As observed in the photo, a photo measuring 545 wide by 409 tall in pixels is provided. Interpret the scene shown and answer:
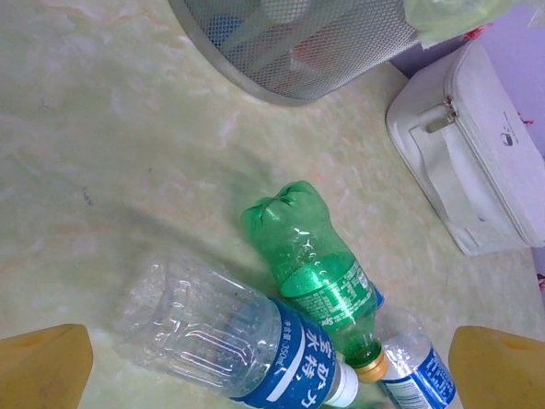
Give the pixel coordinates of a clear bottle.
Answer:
(237, 333)

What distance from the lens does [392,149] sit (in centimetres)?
46.8

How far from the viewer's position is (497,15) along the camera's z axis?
23.1 centimetres

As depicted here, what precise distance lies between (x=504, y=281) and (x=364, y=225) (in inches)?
14.29

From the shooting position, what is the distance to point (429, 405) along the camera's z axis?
0.953 ft

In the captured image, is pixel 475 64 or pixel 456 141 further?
pixel 475 64

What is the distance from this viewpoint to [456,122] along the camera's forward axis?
16.18 inches

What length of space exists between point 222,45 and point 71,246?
7.43 inches

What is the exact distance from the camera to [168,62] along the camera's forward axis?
0.910 ft

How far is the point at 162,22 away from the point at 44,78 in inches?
4.32

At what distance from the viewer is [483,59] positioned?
1.706ft

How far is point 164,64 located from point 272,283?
0.615 feet

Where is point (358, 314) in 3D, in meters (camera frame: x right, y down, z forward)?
(0.060, 0.076, 0.251)

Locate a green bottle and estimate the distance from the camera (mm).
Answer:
[316, 263], 245 mm

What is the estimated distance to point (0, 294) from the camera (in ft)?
0.566

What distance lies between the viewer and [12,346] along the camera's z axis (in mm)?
72

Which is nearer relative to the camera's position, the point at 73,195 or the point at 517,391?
the point at 517,391

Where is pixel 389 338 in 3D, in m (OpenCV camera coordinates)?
(0.095, 0.109, 0.293)

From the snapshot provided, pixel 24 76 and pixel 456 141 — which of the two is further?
pixel 456 141
